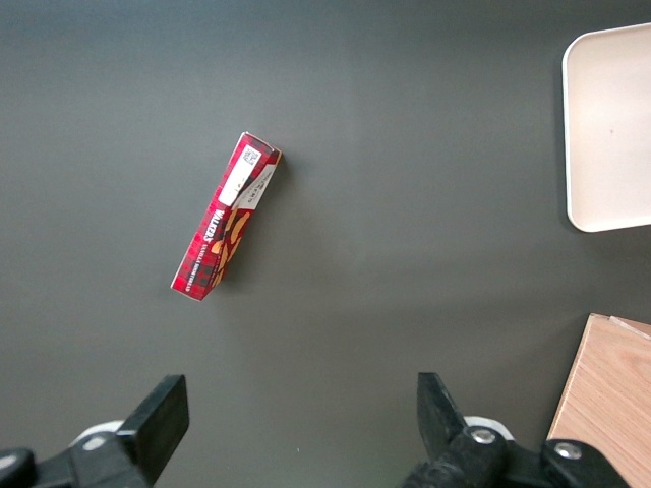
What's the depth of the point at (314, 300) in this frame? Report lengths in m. 0.585 metres
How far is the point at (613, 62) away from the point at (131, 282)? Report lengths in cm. 73.6 centimetres
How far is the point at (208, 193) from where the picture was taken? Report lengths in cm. 55.2 centimetres
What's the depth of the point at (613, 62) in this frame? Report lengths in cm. 52.5 centimetres
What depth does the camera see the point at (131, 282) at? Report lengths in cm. 57.7 centimetres
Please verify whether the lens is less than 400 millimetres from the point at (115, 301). No
